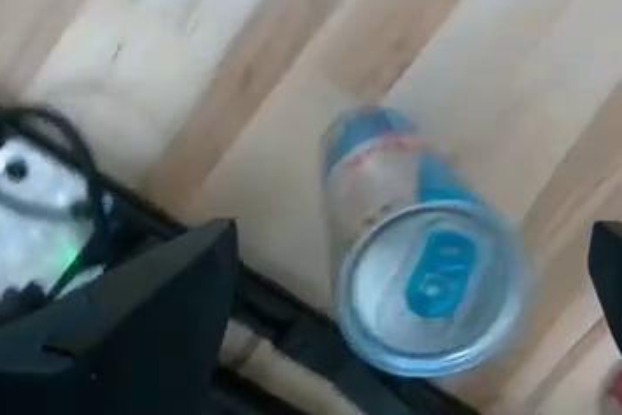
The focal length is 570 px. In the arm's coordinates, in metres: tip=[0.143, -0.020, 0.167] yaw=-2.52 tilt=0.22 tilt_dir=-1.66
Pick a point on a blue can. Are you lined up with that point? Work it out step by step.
Blue can: at (419, 256)
Where the gripper would land: (357, 160)
Error right in the image ≈ 0.011 m
Error up in the image ≈ -0.018 m
Image right, in the arm's axes = (cos(yaw), sin(yaw)) = (cos(-2.52), sin(-2.52)) = (-0.813, -0.582)
Image up, in the arm's axes = (-sin(yaw), cos(yaw)) = (0.582, -0.813)
Move = error right · image right + error up · image up = 0.011 · (-0.813, -0.582) + (-0.018) · (0.582, -0.813) = (-0.019, 0.008) m
New position = tip + move = (0.143, -0.020) + (-0.019, 0.008) = (0.124, -0.012) m
Length of the move = √((-0.019)² + 0.008²) = 0.021 m
Lined up (within 0.02 m)? 0.021 ≥ 0.02, so no
